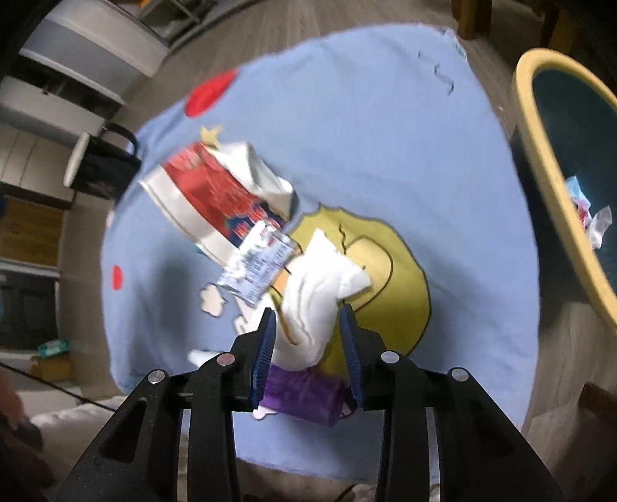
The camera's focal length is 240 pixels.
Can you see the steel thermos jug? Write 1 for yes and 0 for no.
0
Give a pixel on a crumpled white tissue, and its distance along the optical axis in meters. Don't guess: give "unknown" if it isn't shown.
x=320, y=297, 0.146 m
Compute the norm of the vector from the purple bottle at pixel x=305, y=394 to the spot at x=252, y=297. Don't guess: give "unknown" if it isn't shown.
My estimate is 0.077 m.
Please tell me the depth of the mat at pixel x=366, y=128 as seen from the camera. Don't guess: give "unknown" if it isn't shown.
Its depth is about 0.151 m.
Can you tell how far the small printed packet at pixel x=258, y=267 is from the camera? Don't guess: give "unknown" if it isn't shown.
0.160 m or so.
